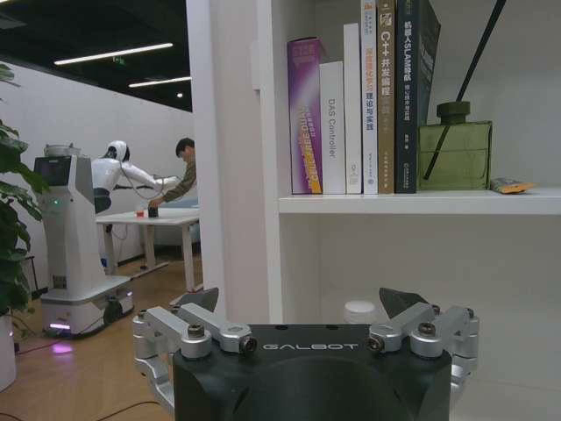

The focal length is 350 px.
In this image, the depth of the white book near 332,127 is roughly 449 mm.
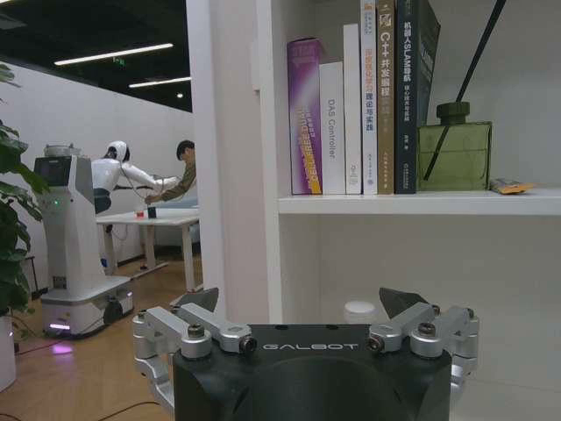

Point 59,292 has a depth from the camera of 2411 mm.
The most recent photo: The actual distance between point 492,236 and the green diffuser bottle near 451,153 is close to 206 mm.
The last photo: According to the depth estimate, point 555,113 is 521 mm from the camera.
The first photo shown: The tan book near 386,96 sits 420 mm from the camera.
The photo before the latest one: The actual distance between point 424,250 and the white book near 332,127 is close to 303 mm.
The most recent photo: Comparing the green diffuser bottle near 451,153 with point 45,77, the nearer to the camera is the green diffuser bottle near 451,153.
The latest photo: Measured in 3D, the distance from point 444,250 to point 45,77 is 4280 mm.
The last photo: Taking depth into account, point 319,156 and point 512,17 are 382 mm apart.
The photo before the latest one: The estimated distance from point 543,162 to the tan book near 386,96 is 312 mm.
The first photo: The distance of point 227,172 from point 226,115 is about 115 mm.
